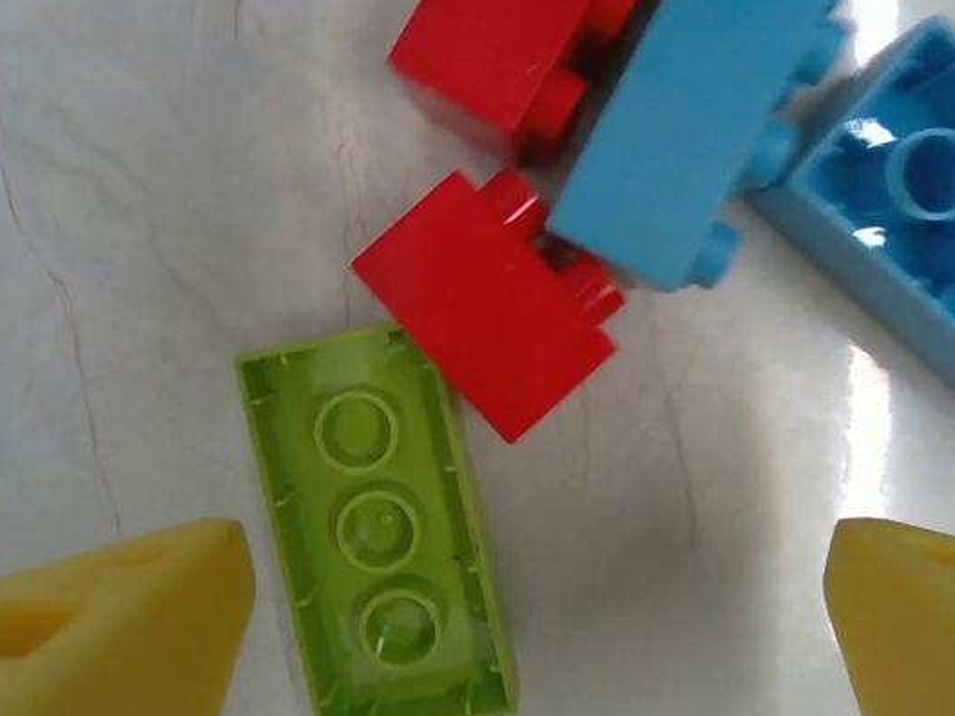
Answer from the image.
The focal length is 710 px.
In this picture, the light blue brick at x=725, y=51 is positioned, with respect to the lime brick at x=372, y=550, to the right.
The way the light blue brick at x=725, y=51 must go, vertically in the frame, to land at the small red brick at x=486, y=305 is down.
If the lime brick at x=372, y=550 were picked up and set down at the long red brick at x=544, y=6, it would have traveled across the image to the right.
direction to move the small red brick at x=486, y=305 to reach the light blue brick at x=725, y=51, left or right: right
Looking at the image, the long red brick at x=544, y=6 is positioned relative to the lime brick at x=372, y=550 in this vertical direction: up.
